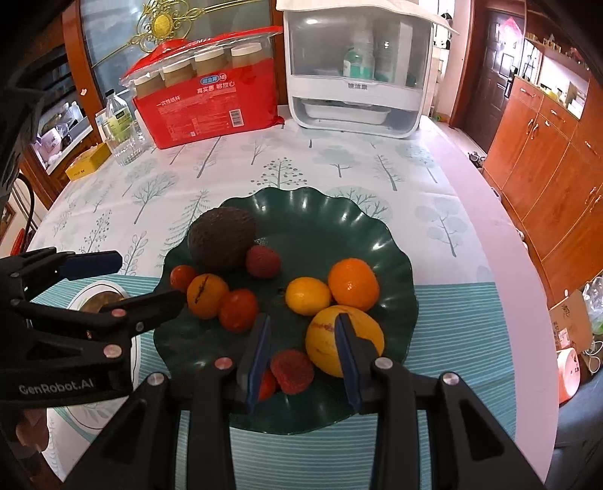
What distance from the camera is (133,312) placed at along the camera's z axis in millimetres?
87

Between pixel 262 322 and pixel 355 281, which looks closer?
pixel 262 322

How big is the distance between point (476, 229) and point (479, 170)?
2010mm

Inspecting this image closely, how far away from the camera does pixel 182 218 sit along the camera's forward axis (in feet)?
0.91

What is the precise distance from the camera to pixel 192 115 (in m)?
0.35

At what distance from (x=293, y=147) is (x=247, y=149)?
0.08 m

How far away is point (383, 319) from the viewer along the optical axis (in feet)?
0.58

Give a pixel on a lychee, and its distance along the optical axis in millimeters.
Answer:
(292, 369), 145 millimeters

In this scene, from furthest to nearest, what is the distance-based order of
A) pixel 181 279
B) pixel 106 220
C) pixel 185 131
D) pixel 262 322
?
1. pixel 185 131
2. pixel 106 220
3. pixel 181 279
4. pixel 262 322

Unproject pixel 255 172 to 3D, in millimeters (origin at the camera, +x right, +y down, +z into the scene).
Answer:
(-70, -130, 322)

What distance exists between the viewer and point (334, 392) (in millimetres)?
149

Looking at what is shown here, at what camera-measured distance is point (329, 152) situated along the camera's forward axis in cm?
34.6

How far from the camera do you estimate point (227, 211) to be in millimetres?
198

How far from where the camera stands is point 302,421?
0.435ft

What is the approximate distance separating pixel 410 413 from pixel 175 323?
19.6cm

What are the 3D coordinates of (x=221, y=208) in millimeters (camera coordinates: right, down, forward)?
(-76, -47, 201)

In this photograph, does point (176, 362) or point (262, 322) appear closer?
point (262, 322)

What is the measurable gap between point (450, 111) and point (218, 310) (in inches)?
133.28
